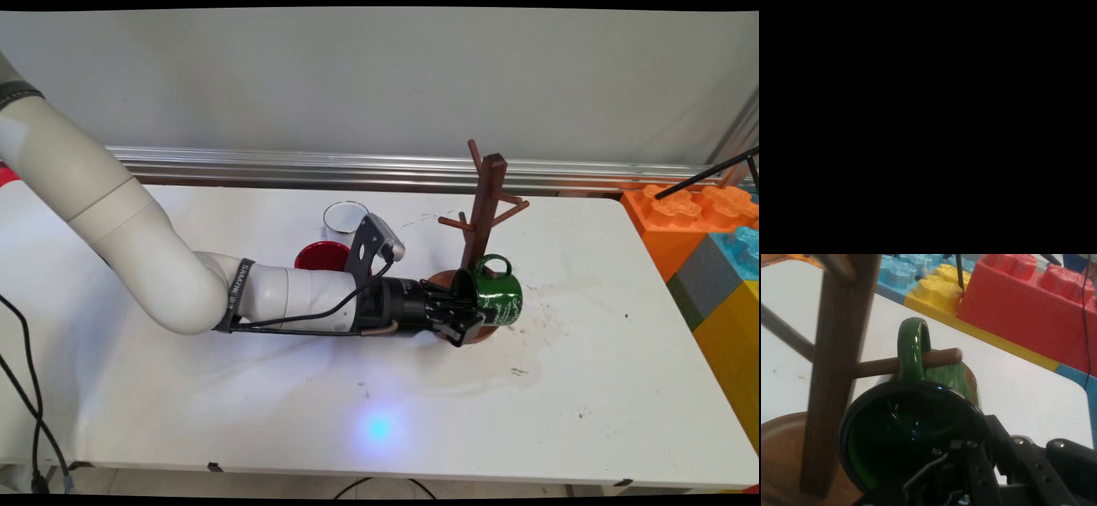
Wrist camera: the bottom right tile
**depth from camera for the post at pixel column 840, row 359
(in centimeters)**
17.3 cm.

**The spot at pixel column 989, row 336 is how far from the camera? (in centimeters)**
84.3 cm.

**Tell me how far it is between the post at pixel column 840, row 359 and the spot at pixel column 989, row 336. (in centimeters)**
70.9 cm.

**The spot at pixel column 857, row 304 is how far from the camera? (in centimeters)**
15.5 cm.

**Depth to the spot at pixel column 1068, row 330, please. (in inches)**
30.6 in.

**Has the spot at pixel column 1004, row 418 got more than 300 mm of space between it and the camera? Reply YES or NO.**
YES.

